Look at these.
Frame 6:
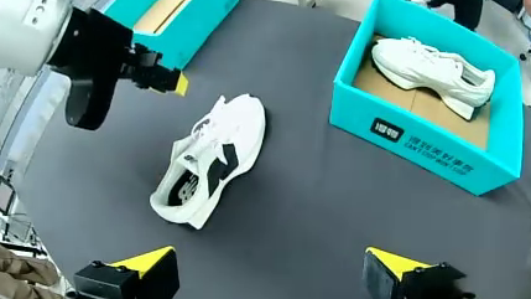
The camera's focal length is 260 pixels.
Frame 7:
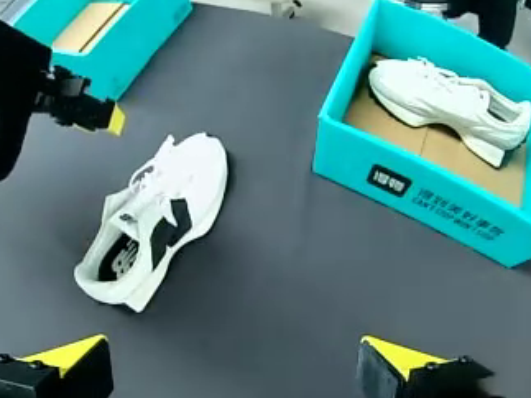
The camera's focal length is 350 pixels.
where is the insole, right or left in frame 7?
left
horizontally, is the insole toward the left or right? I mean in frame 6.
left
